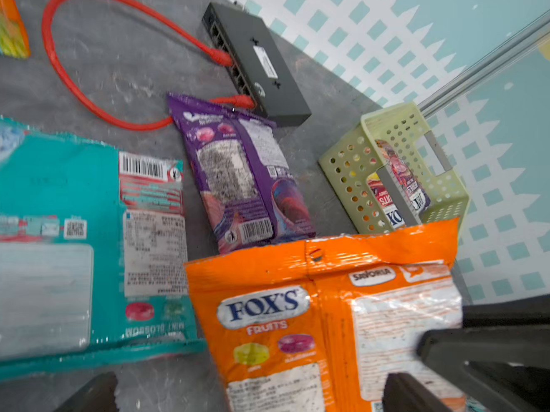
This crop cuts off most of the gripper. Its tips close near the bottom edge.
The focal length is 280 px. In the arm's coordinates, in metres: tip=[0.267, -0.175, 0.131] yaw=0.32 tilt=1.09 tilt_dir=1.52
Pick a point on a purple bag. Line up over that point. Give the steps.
Purple bag: pixel (255, 207)
Spot straight below the gripper: (141, 395)
Error right in the image ≈ 0.071 m
Error up in the image ≈ 0.148 m
Image right, in the arm's axes = (cos(yaw), sin(yaw)) = (cos(0.32), sin(0.32)) = (0.949, 0.315)
Image up, in the arm's axes = (-sin(yaw), cos(yaw)) = (-0.315, 0.949)
Move = error right × image right + error up × image up = 0.071 × (0.949, 0.315) + 0.148 × (-0.315, 0.949) = (0.021, 0.163) m
Target = tip + move = (0.267, -0.175) + (0.021, 0.163) = (0.288, -0.012) m
Distance to move = √(0.021² + 0.163²) = 0.164 m
Lined up already (within 0.02 m)? 0.164 ≥ 0.02, so no
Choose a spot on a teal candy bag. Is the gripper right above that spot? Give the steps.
Teal candy bag: pixel (74, 297)
Spot straight below the gripper: (141, 395)
Error right in the image ≈ -0.054 m
Error up in the image ≈ 0.046 m
Image right, in the arm's axes = (cos(yaw), sin(yaw)) = (cos(0.32), sin(0.32)) = (0.949, 0.315)
Image up, in the arm's axes = (-sin(yaw), cos(yaw)) = (-0.315, 0.949)
Move = error right × image right + error up × image up = -0.054 × (0.949, 0.315) + 0.046 × (-0.315, 0.949) = (-0.066, 0.027) m
Target = tip + move = (0.267, -0.175) + (-0.066, 0.027) = (0.201, -0.148) m
Distance to move = √((-0.066)² + 0.027²) = 0.071 m
Lined up (within 0.02 m)? 0.071 ≥ 0.02, so no
